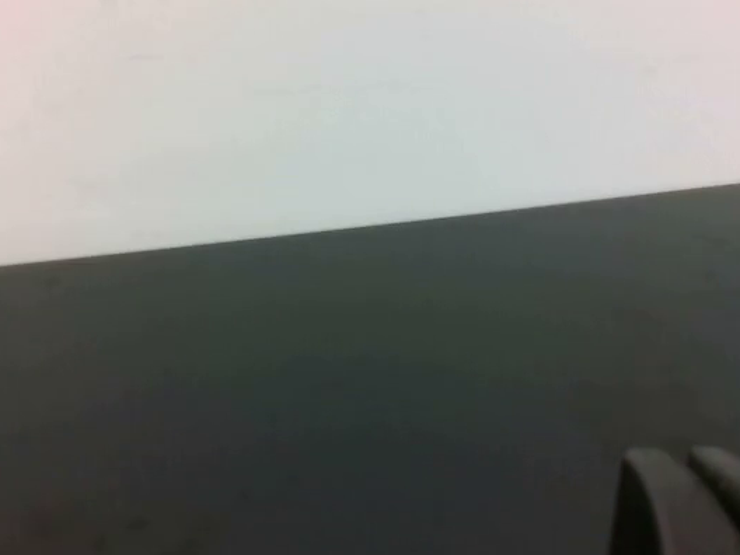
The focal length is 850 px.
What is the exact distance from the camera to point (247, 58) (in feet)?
1.980

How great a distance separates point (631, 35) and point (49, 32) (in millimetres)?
426

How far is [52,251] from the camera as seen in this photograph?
63.7 cm

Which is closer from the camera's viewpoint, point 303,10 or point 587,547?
point 587,547

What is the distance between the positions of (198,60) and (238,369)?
229mm

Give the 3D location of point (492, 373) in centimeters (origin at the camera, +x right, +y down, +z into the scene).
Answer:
(7.4, 5.8, 51.4)

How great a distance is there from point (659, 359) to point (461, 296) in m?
0.137

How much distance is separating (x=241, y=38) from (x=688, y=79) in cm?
35.8

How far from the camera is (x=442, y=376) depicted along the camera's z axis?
51.0 centimetres

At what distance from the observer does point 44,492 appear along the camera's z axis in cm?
40.8

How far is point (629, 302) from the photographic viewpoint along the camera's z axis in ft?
1.931

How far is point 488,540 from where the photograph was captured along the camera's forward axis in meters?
0.395

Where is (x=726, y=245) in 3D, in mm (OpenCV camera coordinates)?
(274, -24, 669)

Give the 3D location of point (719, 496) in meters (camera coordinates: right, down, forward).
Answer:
(0.041, 0.026, 0.101)

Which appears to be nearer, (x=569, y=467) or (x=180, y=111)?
(x=569, y=467)

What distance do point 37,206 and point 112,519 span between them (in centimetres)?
30.4

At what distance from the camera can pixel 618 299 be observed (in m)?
0.591

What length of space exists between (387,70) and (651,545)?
22.23 inches

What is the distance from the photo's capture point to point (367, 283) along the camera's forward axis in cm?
61.1

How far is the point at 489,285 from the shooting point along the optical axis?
2.001ft

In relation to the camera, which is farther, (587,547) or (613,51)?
(613,51)
